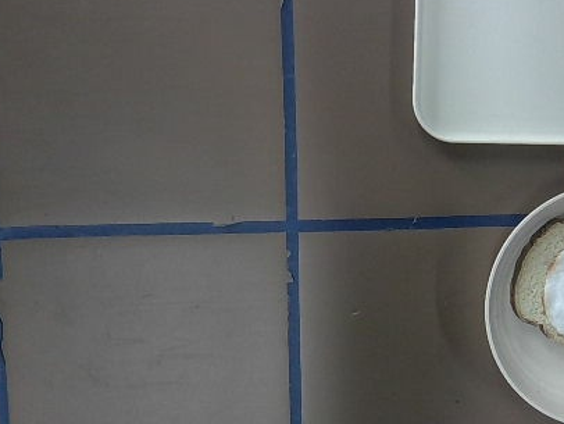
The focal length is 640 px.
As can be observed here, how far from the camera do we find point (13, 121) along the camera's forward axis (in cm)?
53.8

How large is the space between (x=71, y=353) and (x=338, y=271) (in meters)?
0.229

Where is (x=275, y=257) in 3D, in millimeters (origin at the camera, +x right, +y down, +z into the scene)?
(-5, 38, 531)

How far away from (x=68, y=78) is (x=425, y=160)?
294 mm

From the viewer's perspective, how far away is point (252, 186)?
531mm

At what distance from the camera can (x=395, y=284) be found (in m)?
0.527

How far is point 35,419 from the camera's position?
544mm

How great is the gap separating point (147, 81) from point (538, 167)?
0.326 m

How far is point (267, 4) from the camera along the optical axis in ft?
1.726

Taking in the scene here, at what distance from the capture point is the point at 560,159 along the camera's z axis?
1.699 ft

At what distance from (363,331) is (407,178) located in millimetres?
132

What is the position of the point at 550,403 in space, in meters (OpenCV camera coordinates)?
(0.219, 0.156, 0.504)

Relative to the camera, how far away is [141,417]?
540 mm

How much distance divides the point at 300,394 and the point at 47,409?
8.21 inches

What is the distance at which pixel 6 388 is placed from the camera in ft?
1.787

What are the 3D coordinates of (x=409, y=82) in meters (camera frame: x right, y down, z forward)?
(0.104, -0.105, 0.522)

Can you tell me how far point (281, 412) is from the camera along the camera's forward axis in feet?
1.754

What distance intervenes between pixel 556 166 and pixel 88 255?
0.391 m
